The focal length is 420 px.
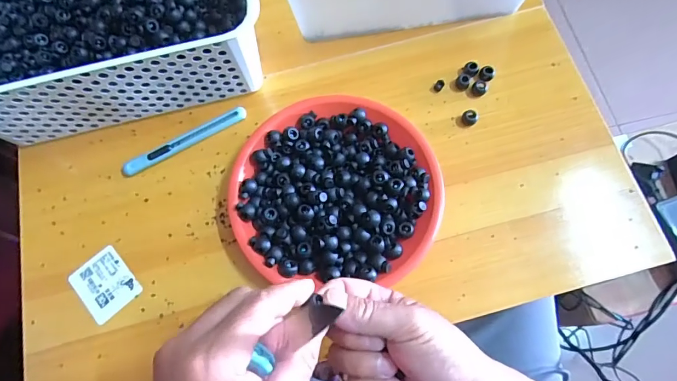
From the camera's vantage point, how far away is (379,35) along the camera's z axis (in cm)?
47.9

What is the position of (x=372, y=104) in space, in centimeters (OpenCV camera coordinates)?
(3.3, -8.4, 41.5)

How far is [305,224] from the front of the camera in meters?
0.389

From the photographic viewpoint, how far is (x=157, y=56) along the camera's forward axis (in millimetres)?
357

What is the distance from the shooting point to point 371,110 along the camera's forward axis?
0.416m

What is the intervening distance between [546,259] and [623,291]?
355 millimetres

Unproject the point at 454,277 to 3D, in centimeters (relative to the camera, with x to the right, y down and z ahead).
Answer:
(10.7, 8.0, 38.8)

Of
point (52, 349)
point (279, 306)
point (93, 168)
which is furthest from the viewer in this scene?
point (93, 168)

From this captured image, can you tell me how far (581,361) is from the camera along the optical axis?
820 millimetres

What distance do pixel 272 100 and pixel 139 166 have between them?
0.154 meters

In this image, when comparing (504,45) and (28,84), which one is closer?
(28,84)

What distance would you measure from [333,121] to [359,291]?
187 millimetres

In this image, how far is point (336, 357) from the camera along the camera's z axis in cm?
28.9

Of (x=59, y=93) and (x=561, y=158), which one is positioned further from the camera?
(x=561, y=158)

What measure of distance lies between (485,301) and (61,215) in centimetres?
42.1

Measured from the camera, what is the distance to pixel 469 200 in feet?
1.352

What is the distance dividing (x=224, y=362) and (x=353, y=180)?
0.744 ft

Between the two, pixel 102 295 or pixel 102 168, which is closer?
pixel 102 295

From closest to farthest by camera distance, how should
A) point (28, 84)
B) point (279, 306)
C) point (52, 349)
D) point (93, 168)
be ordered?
point (279, 306) < point (28, 84) < point (52, 349) < point (93, 168)

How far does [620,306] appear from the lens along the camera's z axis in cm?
63.5

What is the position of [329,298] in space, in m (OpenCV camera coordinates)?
(-0.006, 0.070, 0.272)

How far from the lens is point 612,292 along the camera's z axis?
64.4 centimetres

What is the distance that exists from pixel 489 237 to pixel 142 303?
332mm
